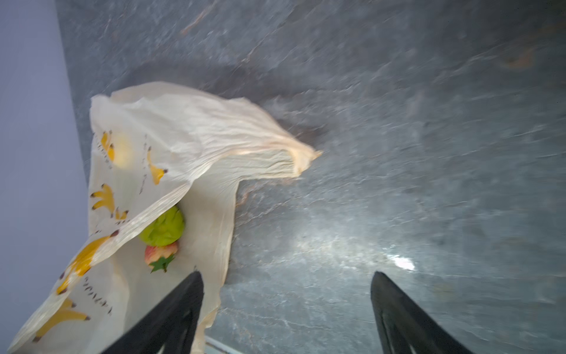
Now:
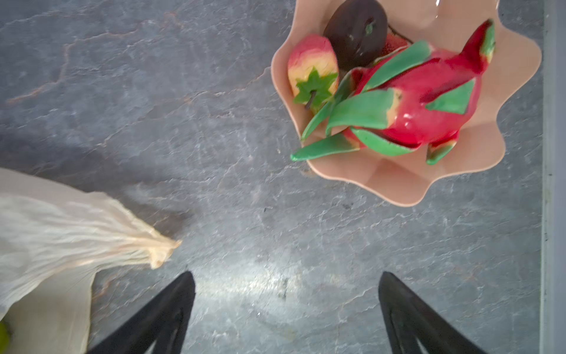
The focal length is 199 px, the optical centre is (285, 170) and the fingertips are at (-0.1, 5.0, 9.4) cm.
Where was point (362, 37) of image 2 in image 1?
out of view
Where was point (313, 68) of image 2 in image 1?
out of view
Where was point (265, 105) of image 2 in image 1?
out of view
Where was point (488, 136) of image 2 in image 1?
out of view
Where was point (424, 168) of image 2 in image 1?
out of view
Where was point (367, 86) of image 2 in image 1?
out of view
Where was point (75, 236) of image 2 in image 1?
[234, 129]
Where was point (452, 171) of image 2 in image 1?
out of view
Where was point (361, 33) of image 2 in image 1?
out of view
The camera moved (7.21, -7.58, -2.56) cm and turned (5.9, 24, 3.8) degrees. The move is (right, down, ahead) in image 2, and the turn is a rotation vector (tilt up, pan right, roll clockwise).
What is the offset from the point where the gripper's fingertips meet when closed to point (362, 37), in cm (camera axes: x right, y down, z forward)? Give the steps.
In image 1: out of view, so can't triangulate
Estimated depth ≈ 19.2 cm
Right of the camera ≈ 7.3 cm
Down from the camera ≈ -12.1 cm
Offset = (right, down, depth) − fingertips = (7.3, -12.1, 19.2) − (-0.1, 5.0, 9.4) = (7.4, -17.1, 9.8) cm
Between the fingers? no
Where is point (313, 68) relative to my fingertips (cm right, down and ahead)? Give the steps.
In image 1: out of view, so can't triangulate
Estimated depth ≈ 16.7 cm
Right of the camera ≈ 2.3 cm
Down from the camera ≈ -8.1 cm
Offset = (right, down, depth) − fingertips = (2.3, -8.1, 16.7) − (-0.1, 5.0, 9.4) = (2.4, -13.1, 7.3) cm
Between the fingers? no
